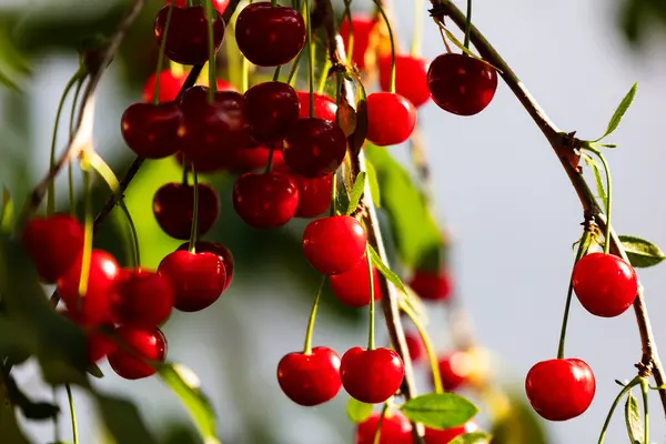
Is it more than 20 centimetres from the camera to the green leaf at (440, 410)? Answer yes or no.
Yes.
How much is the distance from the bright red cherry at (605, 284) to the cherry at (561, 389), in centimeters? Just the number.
3.4
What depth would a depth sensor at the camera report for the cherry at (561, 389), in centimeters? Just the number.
45.3
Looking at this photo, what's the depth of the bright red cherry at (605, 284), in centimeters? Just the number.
44.0
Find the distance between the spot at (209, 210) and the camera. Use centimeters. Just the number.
46.3
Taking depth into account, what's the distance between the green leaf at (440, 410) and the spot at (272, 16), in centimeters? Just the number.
12.4
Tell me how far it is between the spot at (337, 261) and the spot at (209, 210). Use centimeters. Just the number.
4.5
